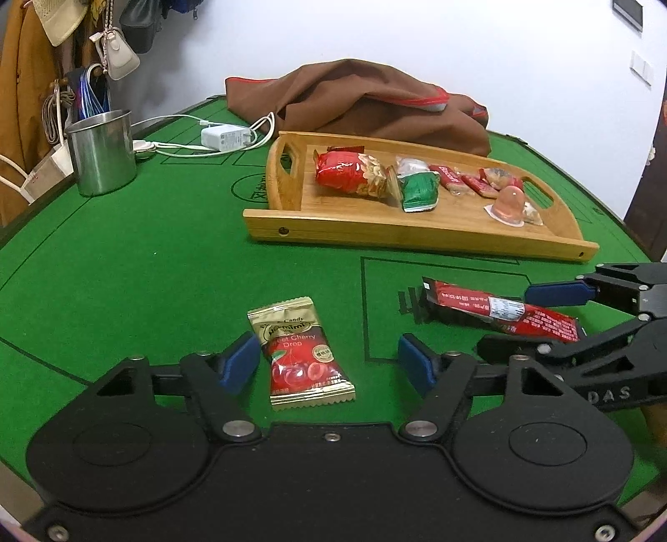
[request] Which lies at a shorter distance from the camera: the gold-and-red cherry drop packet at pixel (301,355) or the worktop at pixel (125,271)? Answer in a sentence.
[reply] It's the gold-and-red cherry drop packet.
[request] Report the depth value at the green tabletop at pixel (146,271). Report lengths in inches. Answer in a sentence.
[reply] It's 8.1 inches away.
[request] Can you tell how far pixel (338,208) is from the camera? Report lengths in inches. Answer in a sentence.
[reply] It's 11.2 inches away.
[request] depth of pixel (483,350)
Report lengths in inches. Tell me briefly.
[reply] Depth: 6.3 inches.
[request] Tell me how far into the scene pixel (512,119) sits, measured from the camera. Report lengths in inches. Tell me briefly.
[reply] Approximately 32.2 inches.
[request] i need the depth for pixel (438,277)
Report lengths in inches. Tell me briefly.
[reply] Around 9.3 inches.
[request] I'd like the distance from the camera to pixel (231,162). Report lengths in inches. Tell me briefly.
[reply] About 15.1 inches from the camera.
